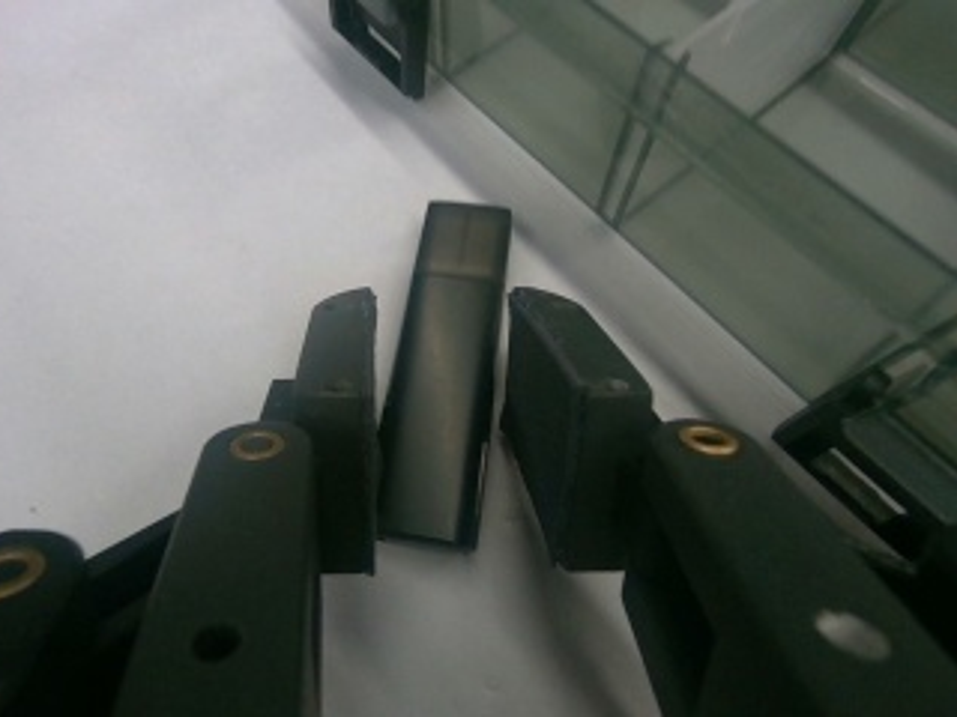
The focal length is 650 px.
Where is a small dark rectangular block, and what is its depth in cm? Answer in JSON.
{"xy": [444, 404], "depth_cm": 9.7}
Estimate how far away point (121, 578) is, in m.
0.06
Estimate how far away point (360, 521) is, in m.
0.08
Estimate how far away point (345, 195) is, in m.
0.13
